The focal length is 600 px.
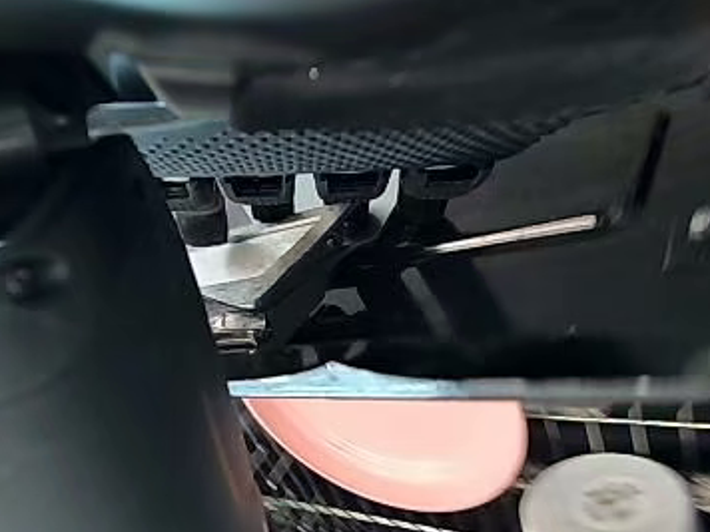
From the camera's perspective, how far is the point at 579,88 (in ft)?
0.183

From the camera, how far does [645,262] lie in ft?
0.340

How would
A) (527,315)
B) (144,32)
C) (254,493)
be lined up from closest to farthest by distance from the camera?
(144,32) < (254,493) < (527,315)

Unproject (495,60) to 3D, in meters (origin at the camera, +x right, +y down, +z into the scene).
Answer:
(0.011, -0.016, 0.053)

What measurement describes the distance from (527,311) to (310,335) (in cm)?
4.0

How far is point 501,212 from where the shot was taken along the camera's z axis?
0.121 metres

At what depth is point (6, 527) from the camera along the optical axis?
46 mm

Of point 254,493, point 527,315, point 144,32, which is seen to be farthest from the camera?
point 527,315

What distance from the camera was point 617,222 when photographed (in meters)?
0.110

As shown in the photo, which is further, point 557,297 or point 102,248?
point 557,297

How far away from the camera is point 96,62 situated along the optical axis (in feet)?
0.166

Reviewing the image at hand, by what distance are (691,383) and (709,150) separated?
0.044 m

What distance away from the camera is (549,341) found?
102 millimetres

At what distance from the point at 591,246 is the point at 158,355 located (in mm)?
81

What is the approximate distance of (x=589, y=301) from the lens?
4.07 inches

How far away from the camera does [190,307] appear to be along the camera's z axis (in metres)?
0.061

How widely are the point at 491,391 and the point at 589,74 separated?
0.063m

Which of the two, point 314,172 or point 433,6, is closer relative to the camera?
point 433,6

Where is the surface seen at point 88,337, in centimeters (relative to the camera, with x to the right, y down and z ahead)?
(-2.2, 0.6, 4.8)

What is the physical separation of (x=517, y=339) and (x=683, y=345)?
0.024 metres

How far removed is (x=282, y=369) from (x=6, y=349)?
74 millimetres

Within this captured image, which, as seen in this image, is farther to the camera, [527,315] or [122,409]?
[527,315]

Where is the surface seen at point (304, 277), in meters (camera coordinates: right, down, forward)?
(-0.010, 0.002, 0.120)
